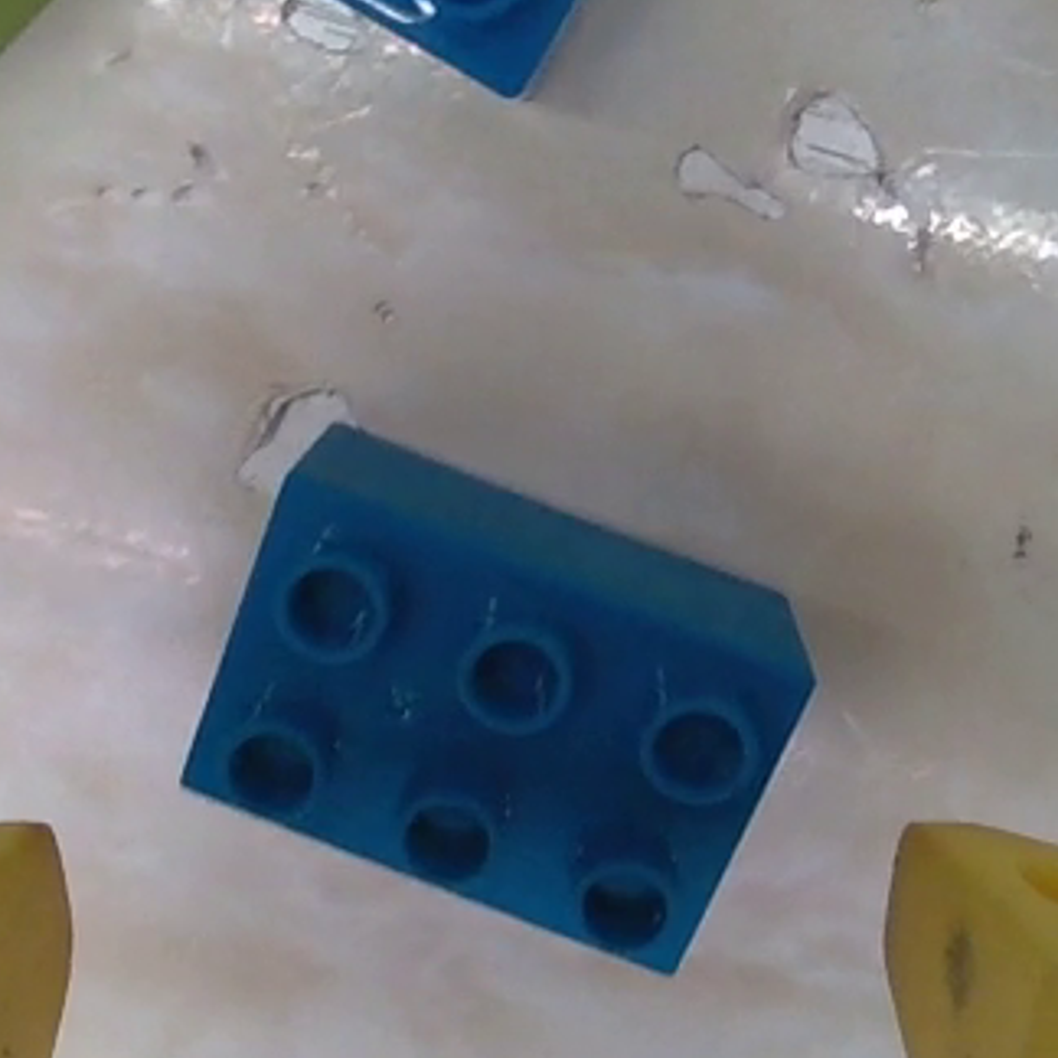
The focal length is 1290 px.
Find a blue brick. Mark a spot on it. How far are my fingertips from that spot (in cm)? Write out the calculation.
Where the fingertips would meet: at (479, 887), depth ≈ 9.3 cm
Blue brick: at (481, 690), depth ≈ 10.6 cm
Ahead = object depth - fingertip depth = 10.6 - 9.3 = 1.3 cm
Right of the fingertips ≈ 0.0 cm
Down from the fingertips ≈ -1.2 cm
Straight-line distance = √(ahead² + right² + down²) = √(1.3² + 0.0² + (-1.2)²) = 1.8 cm
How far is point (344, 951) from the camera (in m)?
0.139
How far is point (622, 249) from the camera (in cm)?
11.9
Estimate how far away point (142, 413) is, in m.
0.127
